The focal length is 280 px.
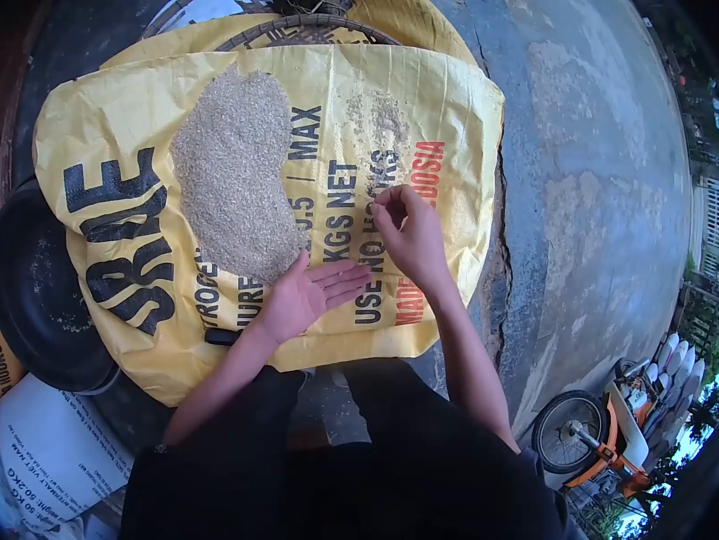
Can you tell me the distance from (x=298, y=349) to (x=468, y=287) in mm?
315

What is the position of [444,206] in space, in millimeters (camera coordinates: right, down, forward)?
(133, -100, 412)

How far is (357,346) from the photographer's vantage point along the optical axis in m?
0.444

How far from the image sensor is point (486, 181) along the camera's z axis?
15.75 inches

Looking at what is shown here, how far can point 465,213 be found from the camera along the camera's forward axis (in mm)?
416

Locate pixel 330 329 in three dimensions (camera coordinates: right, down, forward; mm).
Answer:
(-46, 98, 443)

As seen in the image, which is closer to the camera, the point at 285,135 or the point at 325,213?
the point at 285,135

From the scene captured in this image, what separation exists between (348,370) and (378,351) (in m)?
0.061

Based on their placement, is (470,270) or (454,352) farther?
(470,270)

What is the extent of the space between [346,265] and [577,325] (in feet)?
4.841

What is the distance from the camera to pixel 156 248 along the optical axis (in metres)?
0.291

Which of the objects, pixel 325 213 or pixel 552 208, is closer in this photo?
pixel 325 213

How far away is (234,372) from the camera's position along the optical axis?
34.8cm

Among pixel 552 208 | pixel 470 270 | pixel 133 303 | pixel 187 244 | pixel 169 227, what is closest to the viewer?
pixel 133 303

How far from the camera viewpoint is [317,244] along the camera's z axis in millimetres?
417

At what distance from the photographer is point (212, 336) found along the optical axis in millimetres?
406

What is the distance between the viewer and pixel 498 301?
685mm

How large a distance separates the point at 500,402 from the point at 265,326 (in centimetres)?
36.1

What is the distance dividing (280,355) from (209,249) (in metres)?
0.211

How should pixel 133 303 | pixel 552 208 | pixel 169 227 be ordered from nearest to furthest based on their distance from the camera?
pixel 133 303 < pixel 169 227 < pixel 552 208

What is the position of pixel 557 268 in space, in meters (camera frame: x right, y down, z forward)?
(0.870, -0.014, 0.979)

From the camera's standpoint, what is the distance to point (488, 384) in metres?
0.321

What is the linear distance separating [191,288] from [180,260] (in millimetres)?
50
